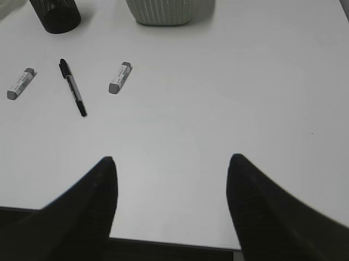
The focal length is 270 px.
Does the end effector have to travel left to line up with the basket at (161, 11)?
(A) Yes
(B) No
(A) Yes

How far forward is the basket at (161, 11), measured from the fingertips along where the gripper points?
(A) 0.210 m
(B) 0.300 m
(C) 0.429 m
(C) 0.429 m

